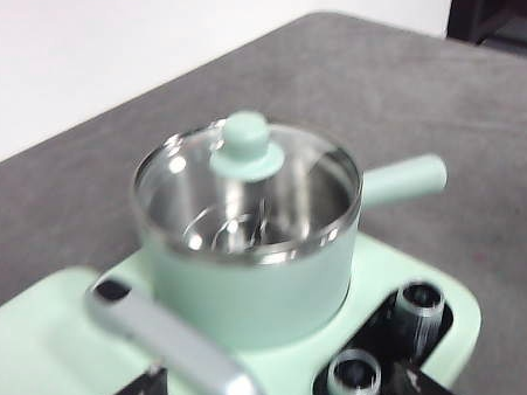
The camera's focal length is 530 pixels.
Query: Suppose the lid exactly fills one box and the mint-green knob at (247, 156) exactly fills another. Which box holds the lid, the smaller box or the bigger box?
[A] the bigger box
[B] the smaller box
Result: A
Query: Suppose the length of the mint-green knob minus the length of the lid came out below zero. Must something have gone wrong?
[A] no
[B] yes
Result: A
